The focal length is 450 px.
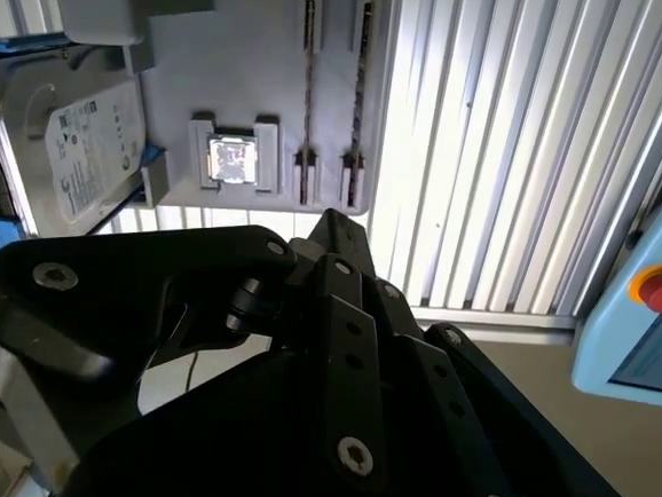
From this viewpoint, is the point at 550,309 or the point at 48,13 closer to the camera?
the point at 48,13

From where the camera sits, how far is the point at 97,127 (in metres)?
0.264

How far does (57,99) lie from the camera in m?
0.225

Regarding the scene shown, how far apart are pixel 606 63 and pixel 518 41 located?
2.53 inches

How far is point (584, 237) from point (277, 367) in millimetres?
378

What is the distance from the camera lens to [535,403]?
1.603 ft

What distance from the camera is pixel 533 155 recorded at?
1.150 feet

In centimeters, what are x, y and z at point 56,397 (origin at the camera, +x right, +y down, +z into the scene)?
(-4.1, 2.3, 6.6)

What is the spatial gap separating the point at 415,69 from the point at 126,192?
218mm

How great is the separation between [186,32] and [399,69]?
14.8 centimetres

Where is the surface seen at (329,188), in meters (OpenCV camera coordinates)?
(-0.002, -0.047, 0.356)

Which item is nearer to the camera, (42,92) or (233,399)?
(233,399)

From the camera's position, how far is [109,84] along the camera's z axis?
0.900ft

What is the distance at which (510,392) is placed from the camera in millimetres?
102

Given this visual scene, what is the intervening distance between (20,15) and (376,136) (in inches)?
10.24

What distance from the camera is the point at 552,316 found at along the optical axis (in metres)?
0.428

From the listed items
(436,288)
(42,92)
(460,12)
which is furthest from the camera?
(436,288)

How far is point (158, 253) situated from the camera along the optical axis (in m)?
0.091

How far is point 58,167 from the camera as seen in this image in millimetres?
230

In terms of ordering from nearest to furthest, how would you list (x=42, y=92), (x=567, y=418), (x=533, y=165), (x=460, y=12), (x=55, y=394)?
1. (x=55, y=394)
2. (x=42, y=92)
3. (x=460, y=12)
4. (x=533, y=165)
5. (x=567, y=418)

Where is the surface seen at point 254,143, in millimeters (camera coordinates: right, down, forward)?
(-56, -76, 330)

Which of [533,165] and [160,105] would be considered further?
[533,165]

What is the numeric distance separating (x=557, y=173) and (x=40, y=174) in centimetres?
34.9
